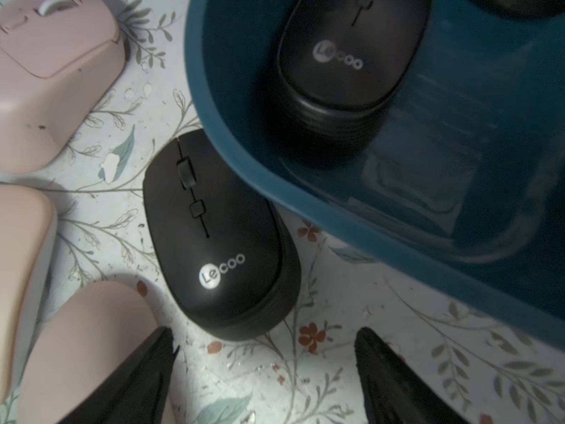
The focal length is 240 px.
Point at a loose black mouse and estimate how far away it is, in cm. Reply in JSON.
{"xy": [221, 238], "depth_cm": 9.9}
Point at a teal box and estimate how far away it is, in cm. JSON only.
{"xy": [404, 228], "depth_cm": 11.9}
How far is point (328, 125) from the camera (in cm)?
10.3
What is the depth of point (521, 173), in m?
0.116
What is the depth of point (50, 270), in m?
0.140
